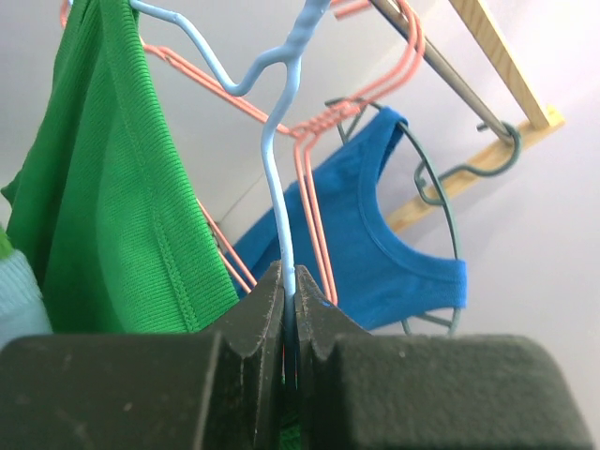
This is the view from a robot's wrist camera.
From the camera, how far is the point at (428,247)? In inches, please.
around 22 inches
From the camera, how far is the point at (179,182)? In inches, please.
around 5 inches
From the camera, how far is the point at (32,82)? In inches, please.
around 15 inches
From the camera, how far is the point at (15,329)? In inches, please.
around 6 inches
From the camera, how far is the point at (324,325)? In inches, please.
around 3 inches
From the camera, how far is the point at (326,181)? In inches, please.
around 19 inches
Estimate how far from the lens the point at (532,118) is. In inches, please.
around 14 inches
Say how far the point at (15,329) is from the point at (32,82). In inches, please.
around 14 inches
